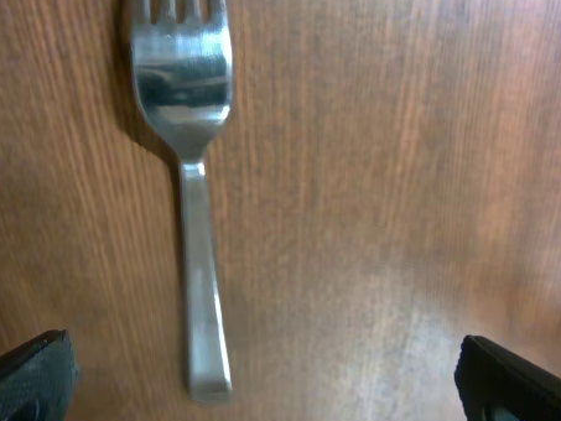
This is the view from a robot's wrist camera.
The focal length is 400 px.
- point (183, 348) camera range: 6.6 in
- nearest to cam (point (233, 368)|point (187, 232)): point (187, 232)
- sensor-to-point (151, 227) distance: 5.6 in
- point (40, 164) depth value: 4.9 in
